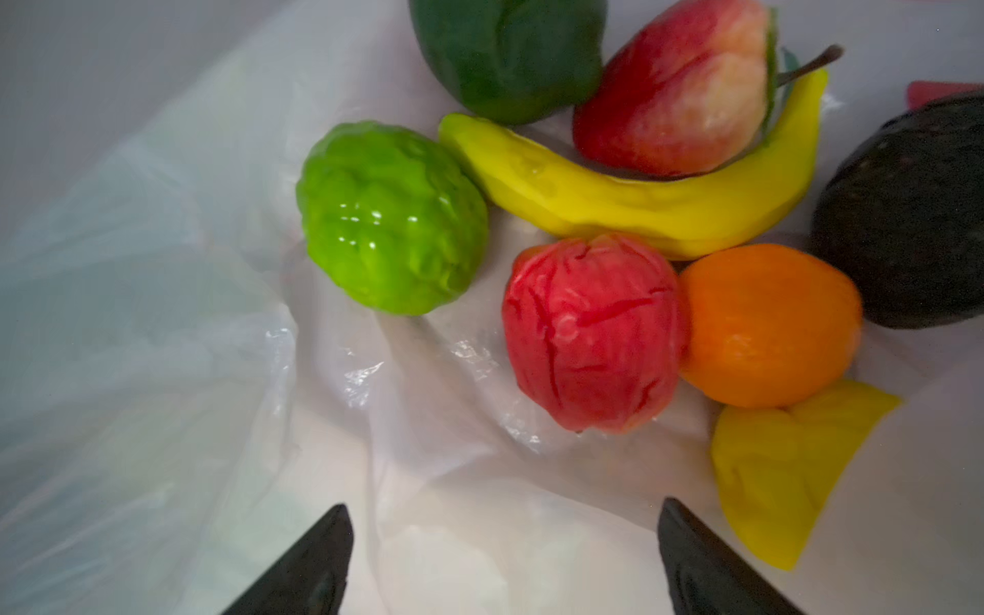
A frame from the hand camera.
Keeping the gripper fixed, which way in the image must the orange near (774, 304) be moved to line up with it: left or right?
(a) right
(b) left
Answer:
(b) left
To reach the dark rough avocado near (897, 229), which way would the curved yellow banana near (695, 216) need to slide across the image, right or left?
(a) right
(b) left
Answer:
(a) right
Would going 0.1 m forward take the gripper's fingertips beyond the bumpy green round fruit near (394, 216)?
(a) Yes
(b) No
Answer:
(a) Yes
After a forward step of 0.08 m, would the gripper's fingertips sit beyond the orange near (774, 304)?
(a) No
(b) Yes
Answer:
(b) Yes
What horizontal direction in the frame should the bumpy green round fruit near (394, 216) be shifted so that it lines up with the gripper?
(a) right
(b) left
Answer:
(a) right
